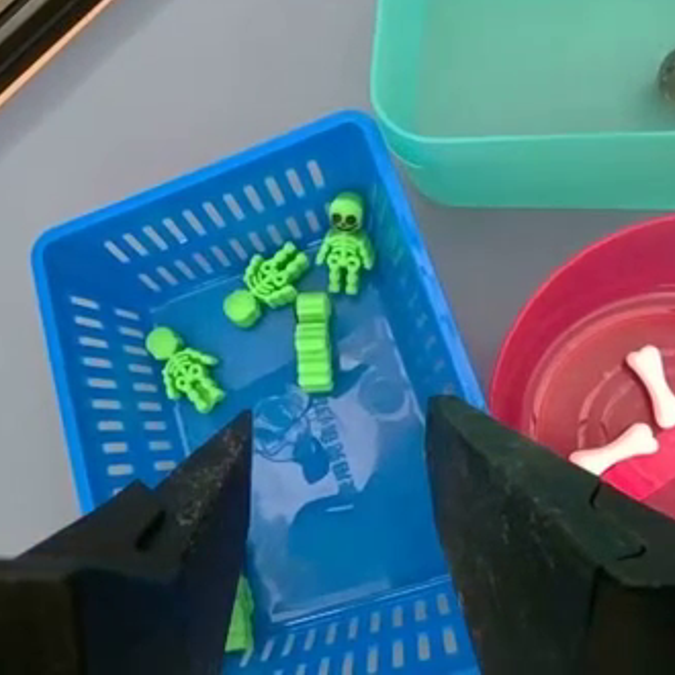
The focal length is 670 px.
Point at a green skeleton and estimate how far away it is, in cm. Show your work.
Location: (185, 375)
Opposite edges: (148, 349), (222, 397)
Apparent size = sqrt((222 - 148)**2 + (397 - 349)**2) = 88 px
True size ~ 3.2 cm
Distance from the camera = focal length * true size / apparent size = 670 * 3.2 / 88 = 24.4 cm
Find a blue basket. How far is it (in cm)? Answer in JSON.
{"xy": [136, 266], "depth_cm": 22.9}
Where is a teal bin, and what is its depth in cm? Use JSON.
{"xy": [530, 23], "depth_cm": 24.3}
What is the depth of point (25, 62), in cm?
29.2
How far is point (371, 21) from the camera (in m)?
0.258
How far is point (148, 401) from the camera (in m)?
0.232
